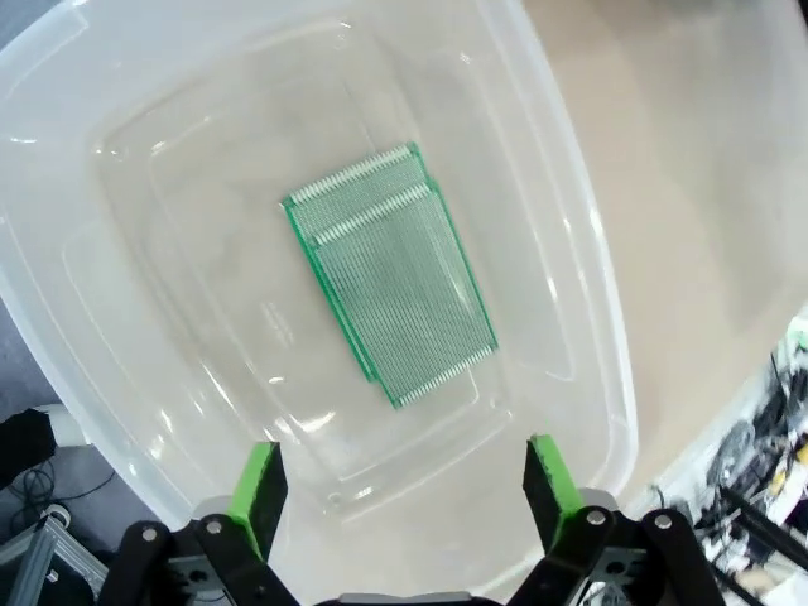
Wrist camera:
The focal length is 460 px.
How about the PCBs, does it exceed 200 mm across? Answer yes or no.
no
